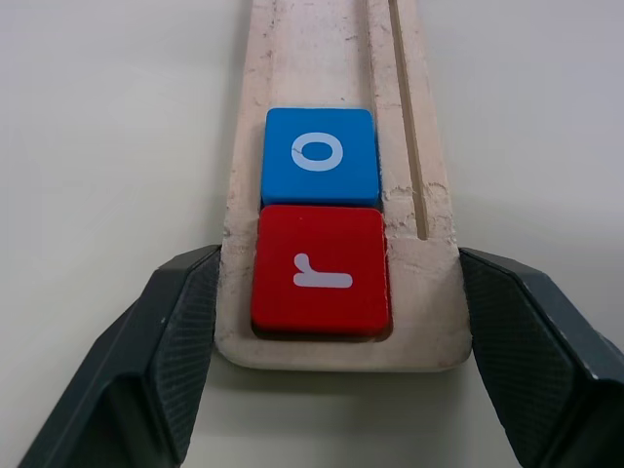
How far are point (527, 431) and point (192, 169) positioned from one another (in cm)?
11.2

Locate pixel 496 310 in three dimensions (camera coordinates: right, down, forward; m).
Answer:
(0.038, 0.015, 0.079)

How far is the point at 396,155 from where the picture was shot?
111 mm

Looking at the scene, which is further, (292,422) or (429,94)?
(429,94)

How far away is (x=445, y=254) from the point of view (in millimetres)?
98

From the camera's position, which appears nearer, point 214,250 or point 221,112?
point 214,250

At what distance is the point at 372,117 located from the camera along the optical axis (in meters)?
0.120

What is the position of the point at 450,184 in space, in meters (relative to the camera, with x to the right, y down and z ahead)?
(0.044, -0.017, 0.123)

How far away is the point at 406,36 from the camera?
13.2 centimetres

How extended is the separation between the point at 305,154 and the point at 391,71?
0.161ft

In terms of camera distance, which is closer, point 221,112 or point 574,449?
point 574,449

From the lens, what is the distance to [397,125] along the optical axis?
0.379 feet

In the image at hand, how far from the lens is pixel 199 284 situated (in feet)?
0.257

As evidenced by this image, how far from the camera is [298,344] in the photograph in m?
0.088

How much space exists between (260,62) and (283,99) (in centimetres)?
1.8

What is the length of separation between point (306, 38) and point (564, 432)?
13.4 centimetres

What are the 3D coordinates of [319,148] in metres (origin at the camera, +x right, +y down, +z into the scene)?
(0.002, -0.024, 0.105)

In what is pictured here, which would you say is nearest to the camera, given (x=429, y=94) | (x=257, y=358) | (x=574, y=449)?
(x=574, y=449)

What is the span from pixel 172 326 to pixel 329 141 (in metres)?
0.065

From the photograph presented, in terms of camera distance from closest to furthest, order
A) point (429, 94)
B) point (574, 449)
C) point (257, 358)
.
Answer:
1. point (574, 449)
2. point (257, 358)
3. point (429, 94)

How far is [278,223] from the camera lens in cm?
9.5

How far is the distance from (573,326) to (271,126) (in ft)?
0.279

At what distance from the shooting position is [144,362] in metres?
0.058
